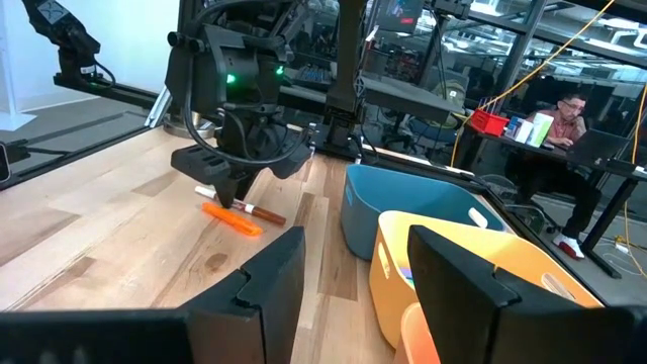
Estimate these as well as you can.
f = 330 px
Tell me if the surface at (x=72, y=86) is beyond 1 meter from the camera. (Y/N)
N

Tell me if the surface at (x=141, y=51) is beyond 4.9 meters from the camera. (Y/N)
N

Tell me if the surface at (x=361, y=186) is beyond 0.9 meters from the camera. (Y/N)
N

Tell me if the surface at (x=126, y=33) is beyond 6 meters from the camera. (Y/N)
N

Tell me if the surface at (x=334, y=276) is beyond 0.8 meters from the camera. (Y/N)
N

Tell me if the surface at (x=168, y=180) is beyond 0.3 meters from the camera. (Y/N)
Y

